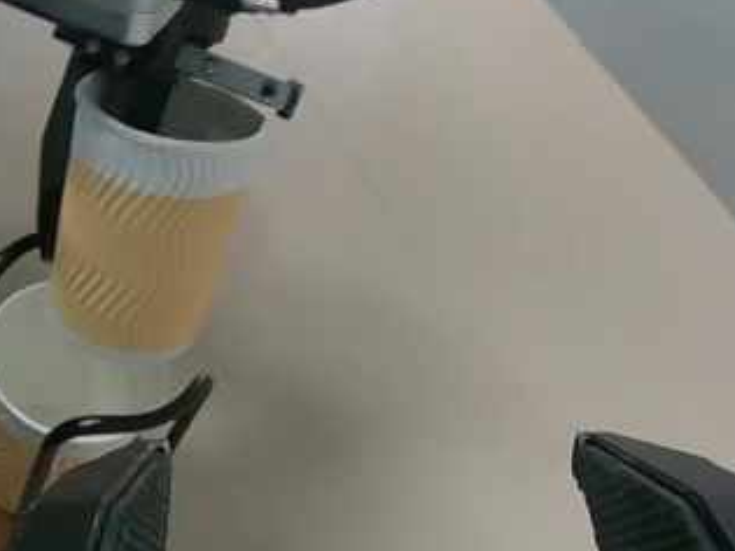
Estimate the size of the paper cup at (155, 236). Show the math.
Real size ≈ 9.5 cm
Edges: (139, 356), (175, 92)
Size in the image = √((175 - 139)² + (356 - 92)²) = 266 px
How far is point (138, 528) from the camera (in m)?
0.086
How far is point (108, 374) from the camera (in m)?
0.354
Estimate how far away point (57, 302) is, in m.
0.343
